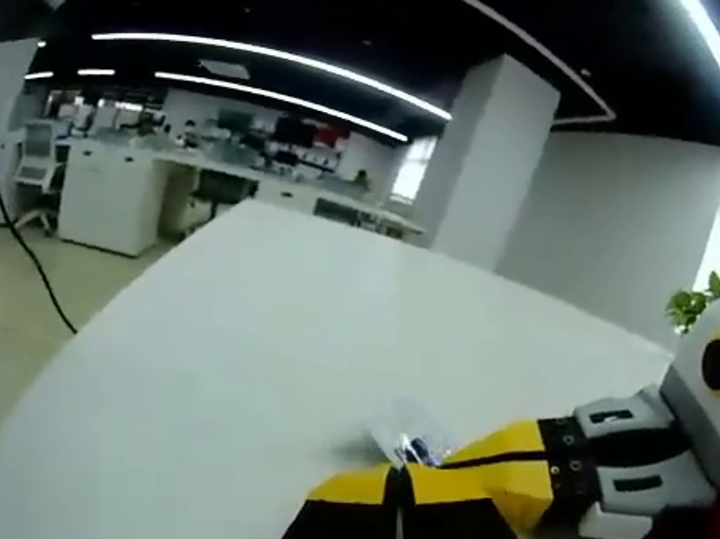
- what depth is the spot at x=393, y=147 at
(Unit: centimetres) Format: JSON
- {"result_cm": 523.6}
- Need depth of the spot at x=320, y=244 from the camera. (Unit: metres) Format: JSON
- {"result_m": 0.559}
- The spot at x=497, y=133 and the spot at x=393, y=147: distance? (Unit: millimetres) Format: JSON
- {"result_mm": 2860}
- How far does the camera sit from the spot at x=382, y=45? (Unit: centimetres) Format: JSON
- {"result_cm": 327.7}
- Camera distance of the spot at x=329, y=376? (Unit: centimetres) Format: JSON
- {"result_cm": 18.4}
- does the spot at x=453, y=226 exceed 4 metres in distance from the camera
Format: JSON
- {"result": false}
